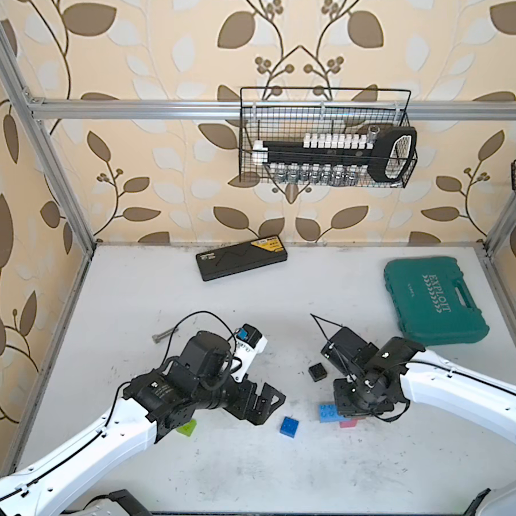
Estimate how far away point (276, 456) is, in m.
0.863
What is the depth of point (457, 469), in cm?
84.8
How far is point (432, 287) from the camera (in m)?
1.064
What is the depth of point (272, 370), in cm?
98.1
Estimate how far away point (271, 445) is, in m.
0.873
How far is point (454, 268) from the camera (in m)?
1.116
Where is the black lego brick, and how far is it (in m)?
(317, 373), 0.950 m
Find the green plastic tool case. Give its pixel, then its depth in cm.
(432, 299), 104.0 cm
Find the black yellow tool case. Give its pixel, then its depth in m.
(223, 260), 1.169 m
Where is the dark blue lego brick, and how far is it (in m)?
(288, 426), 0.878 m
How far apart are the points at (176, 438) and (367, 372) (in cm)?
47.2
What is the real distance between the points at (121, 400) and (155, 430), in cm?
5.8
